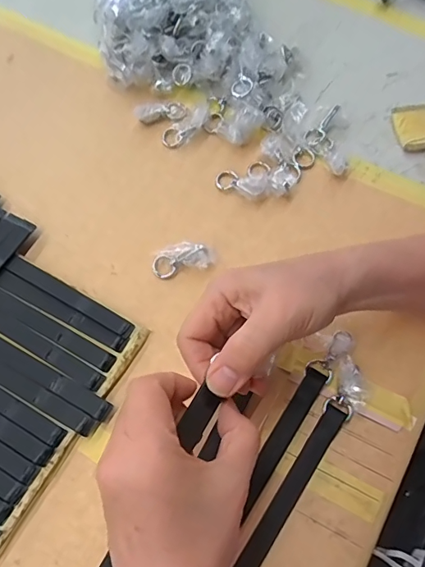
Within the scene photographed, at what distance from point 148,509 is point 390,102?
18.16 inches

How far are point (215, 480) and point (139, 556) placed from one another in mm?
51

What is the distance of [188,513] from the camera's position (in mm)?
217

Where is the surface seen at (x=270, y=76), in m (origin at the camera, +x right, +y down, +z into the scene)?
(0.060, -0.210, 0.494)

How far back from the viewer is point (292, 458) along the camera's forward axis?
34.2 centimetres

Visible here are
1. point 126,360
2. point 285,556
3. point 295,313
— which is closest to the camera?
point 295,313

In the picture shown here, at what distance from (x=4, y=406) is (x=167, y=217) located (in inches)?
8.58

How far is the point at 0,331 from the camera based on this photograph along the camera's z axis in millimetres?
384

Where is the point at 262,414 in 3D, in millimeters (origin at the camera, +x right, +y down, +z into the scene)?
(40, 107, 361)

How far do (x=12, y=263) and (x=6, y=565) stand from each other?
0.24 meters

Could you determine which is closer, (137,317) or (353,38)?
(137,317)

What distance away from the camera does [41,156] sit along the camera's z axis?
0.48m

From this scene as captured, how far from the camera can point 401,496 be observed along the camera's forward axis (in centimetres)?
40.7

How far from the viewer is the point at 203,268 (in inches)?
16.20

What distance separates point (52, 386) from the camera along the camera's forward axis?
0.36 meters

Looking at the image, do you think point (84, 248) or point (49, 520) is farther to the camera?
point (84, 248)

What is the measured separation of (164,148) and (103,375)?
0.780 ft

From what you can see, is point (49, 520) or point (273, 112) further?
point (273, 112)

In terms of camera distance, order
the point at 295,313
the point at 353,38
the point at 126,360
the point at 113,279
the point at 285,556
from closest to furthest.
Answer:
the point at 295,313 → the point at 285,556 → the point at 126,360 → the point at 113,279 → the point at 353,38

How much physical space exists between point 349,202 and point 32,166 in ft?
1.03

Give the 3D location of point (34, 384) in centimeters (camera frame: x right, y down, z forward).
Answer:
(-14.2, 8.3, 36.3)

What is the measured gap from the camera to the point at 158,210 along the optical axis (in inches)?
17.58

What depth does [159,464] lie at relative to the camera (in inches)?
8.59
